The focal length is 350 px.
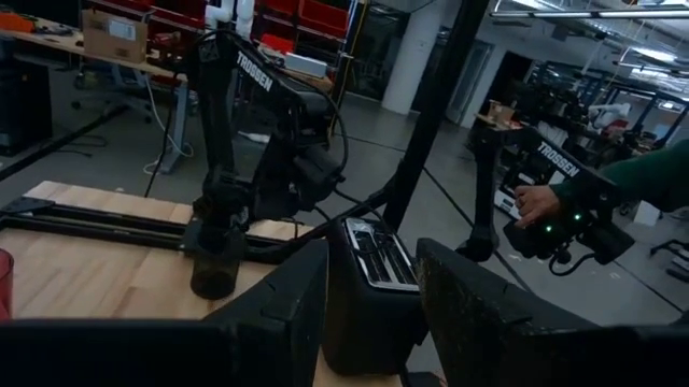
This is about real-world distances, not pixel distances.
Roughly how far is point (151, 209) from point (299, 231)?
0.355m

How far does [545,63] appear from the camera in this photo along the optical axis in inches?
215.56

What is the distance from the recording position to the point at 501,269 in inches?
121.27

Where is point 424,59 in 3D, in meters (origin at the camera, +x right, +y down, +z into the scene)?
(1.335, -2.354, 5.954)

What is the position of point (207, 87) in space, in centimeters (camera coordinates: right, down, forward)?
(-25.2, -19.8, 62.7)

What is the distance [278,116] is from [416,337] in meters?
0.409

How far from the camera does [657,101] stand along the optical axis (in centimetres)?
473.7

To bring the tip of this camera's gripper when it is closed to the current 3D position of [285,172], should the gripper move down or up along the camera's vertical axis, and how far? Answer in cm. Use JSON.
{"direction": "up", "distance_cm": 5.9}

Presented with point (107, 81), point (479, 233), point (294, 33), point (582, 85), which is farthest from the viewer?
point (582, 85)

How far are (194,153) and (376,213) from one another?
2982mm

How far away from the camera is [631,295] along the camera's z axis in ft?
11.049

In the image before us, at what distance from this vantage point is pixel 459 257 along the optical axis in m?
0.091

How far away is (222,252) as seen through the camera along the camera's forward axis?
2.148ft

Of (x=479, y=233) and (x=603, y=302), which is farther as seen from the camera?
(x=603, y=302)

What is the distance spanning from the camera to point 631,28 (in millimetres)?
4878

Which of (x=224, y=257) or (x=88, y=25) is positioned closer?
(x=224, y=257)

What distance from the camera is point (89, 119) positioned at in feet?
10.588

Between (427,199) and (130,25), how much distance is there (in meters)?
3.149

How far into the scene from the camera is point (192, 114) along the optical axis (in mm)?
3632

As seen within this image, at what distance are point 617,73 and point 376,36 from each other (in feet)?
12.010

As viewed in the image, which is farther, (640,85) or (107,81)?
(640,85)

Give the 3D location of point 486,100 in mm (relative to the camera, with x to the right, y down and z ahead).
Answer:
(2470, -1711, 6158)

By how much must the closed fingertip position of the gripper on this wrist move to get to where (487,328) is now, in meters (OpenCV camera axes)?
(0.017, 0.006, -0.043)

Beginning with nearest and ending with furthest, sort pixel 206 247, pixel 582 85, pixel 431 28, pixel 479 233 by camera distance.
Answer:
pixel 206 247 → pixel 479 233 → pixel 582 85 → pixel 431 28

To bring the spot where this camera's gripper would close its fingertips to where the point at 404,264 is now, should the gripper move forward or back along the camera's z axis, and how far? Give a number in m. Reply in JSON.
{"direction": "forward", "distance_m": 0.481}

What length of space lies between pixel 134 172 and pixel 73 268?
238.8cm

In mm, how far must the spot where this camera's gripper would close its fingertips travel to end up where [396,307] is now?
435
